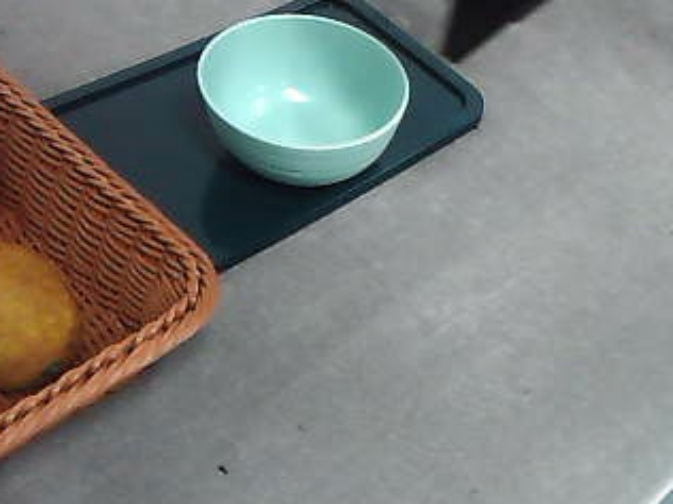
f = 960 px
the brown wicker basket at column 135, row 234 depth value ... 19 inches
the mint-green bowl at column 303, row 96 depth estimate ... 25 inches
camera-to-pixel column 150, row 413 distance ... 19 inches
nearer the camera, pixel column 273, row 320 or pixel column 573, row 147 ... pixel column 273, row 320
